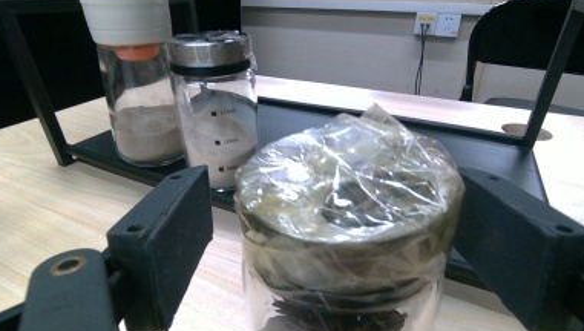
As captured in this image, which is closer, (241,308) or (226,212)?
(241,308)

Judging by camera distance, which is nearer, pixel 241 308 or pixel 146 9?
pixel 241 308

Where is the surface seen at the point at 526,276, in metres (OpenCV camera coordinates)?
(0.051, 0.024, 0.070)

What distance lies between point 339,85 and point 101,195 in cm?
152.5

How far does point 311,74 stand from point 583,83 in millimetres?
1155

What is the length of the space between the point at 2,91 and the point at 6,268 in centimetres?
100.9

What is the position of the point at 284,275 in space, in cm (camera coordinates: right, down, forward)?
(-0.2, 2.6, 7.9)

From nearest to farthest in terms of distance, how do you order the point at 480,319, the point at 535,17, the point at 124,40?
the point at 480,319
the point at 124,40
the point at 535,17

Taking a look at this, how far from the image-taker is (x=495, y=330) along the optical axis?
8.23 inches

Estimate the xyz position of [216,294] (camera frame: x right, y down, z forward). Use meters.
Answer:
(-0.051, 0.089, 0.230)

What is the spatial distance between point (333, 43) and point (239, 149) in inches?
59.49

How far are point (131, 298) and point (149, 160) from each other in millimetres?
288

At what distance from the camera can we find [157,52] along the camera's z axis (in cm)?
30.2

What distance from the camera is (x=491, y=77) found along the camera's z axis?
139.6cm

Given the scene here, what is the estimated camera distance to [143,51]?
295mm

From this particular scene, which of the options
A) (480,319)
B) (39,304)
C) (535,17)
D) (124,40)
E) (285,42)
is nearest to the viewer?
(39,304)

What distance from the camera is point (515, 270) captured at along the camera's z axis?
73mm

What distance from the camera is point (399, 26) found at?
1.489 m

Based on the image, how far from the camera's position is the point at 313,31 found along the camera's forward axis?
1.680m

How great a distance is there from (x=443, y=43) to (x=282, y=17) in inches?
31.39

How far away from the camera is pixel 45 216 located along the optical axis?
31.4cm

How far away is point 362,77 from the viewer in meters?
1.662

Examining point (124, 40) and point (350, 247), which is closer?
point (350, 247)
